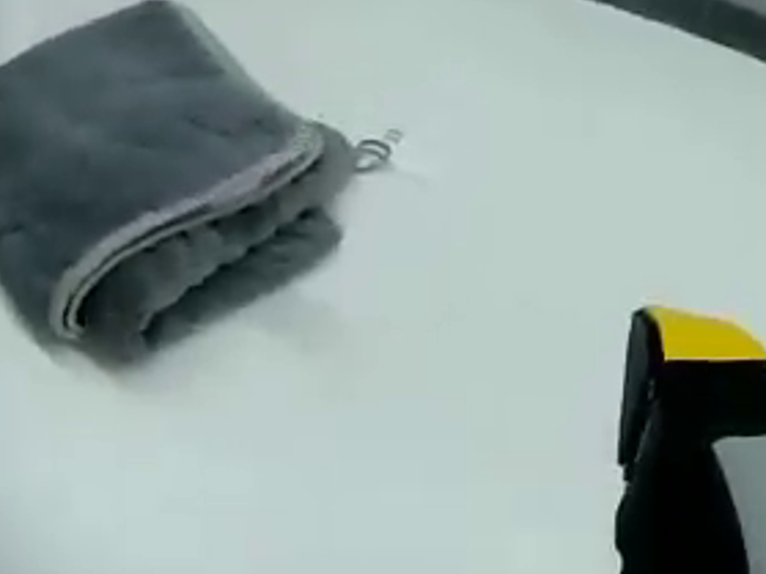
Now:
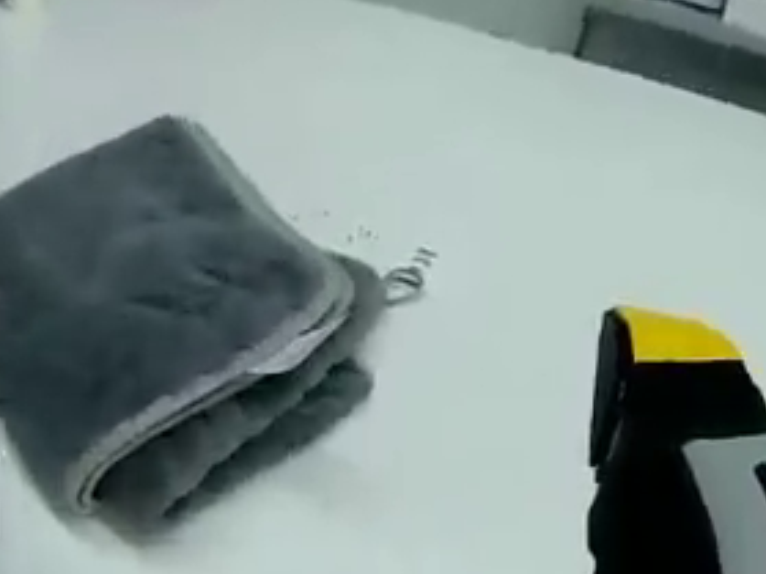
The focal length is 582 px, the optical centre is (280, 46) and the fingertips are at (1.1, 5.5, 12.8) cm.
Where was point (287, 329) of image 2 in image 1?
[261, 166]
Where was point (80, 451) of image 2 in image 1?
[67, 266]
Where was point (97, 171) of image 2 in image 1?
[90, 43]
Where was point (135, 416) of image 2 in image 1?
[120, 229]
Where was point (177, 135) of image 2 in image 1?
[164, 15]
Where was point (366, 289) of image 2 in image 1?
[336, 150]
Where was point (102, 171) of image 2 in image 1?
[95, 43]
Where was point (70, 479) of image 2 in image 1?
[55, 298]
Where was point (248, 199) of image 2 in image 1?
[229, 67]
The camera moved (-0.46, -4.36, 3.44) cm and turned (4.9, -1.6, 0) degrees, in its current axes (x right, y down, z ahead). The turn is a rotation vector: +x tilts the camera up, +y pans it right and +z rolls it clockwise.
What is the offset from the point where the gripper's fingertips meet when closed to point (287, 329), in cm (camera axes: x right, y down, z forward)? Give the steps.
In image 1: (261, 166)
Lens distortion: too large to triangulate
Depth ≈ 22.9 cm
Right of the camera ≈ 0.3 cm
Down from the camera ≈ 12.2 cm
Offset = (right, down, depth) − fingertips = (0.3, 12.2, 22.9) − (1.1, 5.5, 12.8) = (-0.8, 6.7, 10.1) cm
Would the fingertips close on that exact spot? no
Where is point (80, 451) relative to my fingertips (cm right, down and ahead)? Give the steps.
In image 1: (67, 266)
Lens distortion: too large to triangulate
Depth ≈ 16.4 cm
Right of the camera ≈ -7.2 cm
Down from the camera ≈ 14.7 cm
Offset = (right, down, depth) − fingertips = (-7.2, 14.7, 16.4) − (1.1, 5.5, 12.8) = (-8.3, 9.2, 3.6) cm
Would the fingertips close on that exact spot? no
